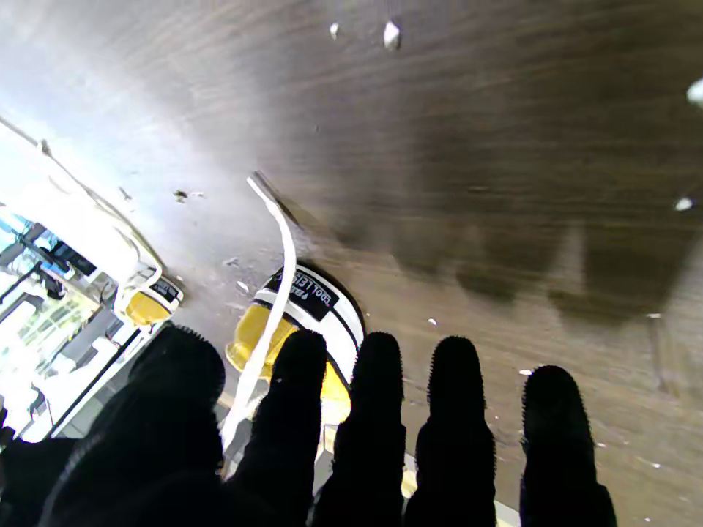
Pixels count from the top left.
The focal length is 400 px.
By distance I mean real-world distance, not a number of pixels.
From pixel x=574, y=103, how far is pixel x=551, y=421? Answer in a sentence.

They're about 78 millimeters apart.

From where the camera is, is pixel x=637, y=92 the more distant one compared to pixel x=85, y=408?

No.

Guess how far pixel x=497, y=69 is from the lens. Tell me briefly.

Estimated at 96 millimeters.

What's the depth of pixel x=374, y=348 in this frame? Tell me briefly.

Roughly 120 millimeters from the viewpoint.

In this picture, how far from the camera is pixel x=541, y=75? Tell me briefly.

Maybe 91 millimeters.

